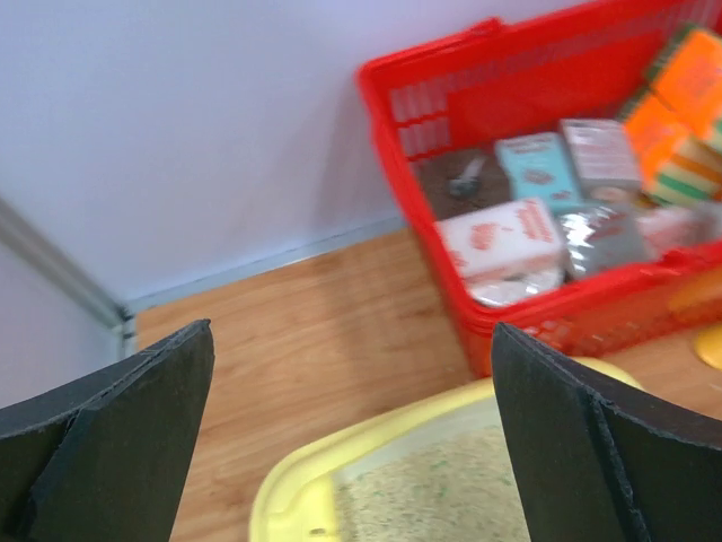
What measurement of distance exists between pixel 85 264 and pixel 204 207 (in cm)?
17.4

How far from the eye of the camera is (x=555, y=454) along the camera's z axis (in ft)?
0.33

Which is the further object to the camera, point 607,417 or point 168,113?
point 168,113

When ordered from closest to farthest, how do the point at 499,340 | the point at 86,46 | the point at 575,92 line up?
the point at 499,340, the point at 86,46, the point at 575,92

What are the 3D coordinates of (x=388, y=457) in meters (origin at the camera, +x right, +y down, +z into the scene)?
(0.028, 0.192, 0.498)

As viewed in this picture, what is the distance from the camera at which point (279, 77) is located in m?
0.49

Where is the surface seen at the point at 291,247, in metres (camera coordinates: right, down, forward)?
(-0.098, -0.033, 0.691)

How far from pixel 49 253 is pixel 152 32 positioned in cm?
30.0

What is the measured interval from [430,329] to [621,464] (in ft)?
1.68

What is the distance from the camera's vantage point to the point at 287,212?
64.1 cm

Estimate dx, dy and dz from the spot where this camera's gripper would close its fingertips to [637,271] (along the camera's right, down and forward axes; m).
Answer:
(0.182, -0.018, 0.166)

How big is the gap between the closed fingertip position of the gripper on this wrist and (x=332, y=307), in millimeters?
478

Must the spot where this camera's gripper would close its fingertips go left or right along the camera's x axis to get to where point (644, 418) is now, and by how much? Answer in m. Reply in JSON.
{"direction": "right", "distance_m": 0.051}

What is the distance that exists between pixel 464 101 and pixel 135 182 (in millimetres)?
377

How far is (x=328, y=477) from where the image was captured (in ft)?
1.40

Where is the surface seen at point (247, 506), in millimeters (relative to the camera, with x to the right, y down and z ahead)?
(-119, 246, 505)

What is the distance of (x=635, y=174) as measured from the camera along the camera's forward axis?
0.53m

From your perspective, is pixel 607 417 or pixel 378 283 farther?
pixel 378 283

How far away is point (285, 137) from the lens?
21.73 inches

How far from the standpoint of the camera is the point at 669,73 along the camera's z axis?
0.53 m

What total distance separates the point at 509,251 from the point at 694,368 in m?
0.25

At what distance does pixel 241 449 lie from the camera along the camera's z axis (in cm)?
53.9

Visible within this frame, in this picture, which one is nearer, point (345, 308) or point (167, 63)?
point (167, 63)

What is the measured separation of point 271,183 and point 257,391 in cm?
25.1

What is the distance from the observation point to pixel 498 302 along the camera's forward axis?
46.8 cm

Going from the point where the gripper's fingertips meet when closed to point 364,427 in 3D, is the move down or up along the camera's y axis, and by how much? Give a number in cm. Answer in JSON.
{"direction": "down", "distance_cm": 11.6}

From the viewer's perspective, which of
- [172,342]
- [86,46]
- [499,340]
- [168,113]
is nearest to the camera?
[172,342]
